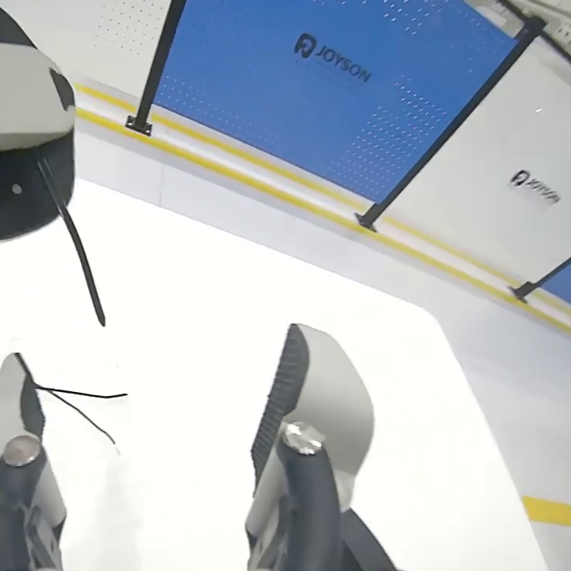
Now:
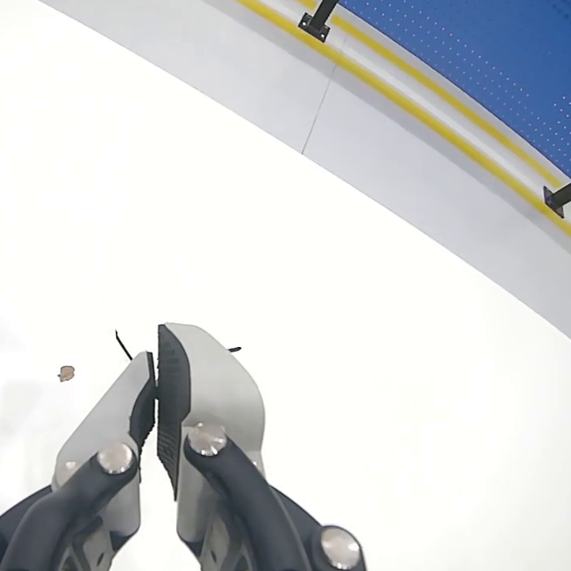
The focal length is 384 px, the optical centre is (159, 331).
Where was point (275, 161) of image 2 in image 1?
[132, 215]
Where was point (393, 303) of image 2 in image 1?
[271, 311]
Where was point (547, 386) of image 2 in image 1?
[416, 347]
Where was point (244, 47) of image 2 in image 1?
[83, 148]
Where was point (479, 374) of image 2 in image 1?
[361, 351]
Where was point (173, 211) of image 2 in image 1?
[44, 273]
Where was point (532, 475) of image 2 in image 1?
[437, 423]
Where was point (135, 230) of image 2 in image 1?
[6, 298]
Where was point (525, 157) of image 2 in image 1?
[332, 193]
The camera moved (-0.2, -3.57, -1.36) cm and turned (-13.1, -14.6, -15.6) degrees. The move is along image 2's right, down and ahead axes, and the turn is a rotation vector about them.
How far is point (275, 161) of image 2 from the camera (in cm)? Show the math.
Same point in image 1: (132, 215)
Lens distortion: too large to triangulate
Estimated depth: about 42.3 cm
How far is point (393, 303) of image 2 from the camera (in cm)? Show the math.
Same point in image 1: (271, 311)
Lens distortion: too large to triangulate
Estimated depth: about 40.1 cm
